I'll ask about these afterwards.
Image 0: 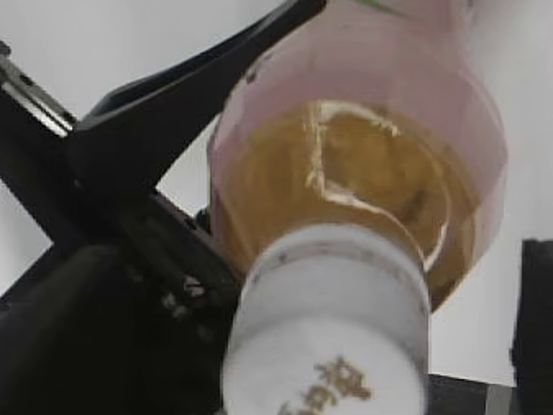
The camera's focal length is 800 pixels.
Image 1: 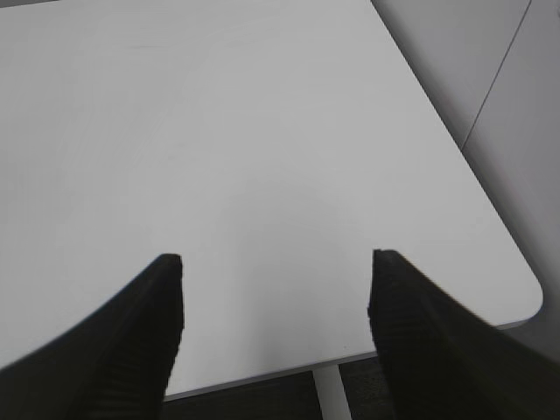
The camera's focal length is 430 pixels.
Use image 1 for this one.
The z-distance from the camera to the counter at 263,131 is 49.5 cm.
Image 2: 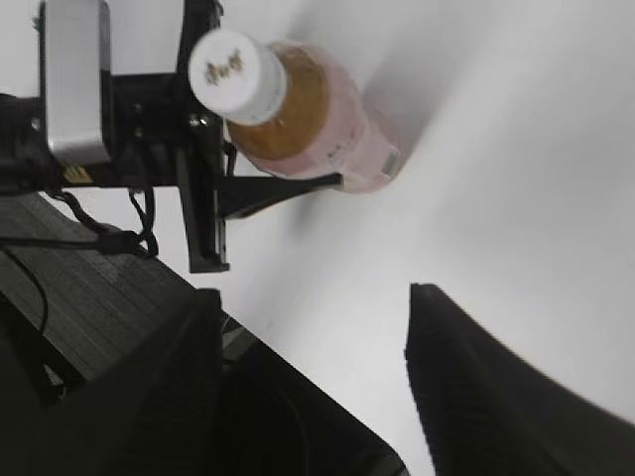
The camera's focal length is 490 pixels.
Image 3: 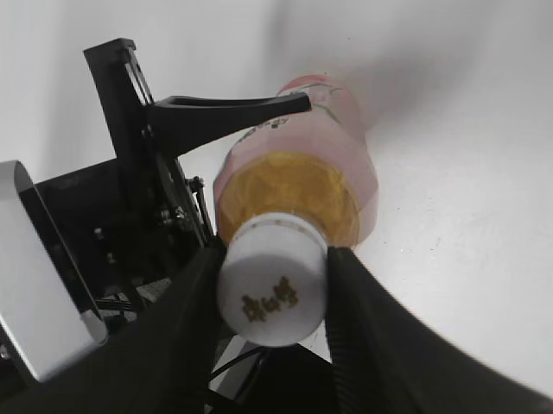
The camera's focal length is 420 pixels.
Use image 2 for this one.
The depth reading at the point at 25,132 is 24.6 cm.
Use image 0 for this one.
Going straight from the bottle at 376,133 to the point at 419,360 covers 4.4 cm.
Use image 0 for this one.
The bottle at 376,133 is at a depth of 14.5 cm.
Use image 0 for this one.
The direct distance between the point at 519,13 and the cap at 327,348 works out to 23.0 cm.
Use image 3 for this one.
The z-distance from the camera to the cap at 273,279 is 10.9 cm.
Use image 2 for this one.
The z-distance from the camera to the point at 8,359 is 47.4 cm.
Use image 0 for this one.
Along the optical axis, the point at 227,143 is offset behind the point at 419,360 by 4.5 cm.
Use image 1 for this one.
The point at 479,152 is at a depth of 45.9 cm.
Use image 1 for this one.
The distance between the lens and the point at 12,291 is 37.8 cm.
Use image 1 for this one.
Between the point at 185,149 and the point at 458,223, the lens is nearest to the point at 458,223.
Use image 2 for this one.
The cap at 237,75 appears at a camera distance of 17.7 cm.
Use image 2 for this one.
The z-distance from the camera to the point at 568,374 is 31.7 cm.
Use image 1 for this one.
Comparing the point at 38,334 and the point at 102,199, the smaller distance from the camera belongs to the point at 38,334.
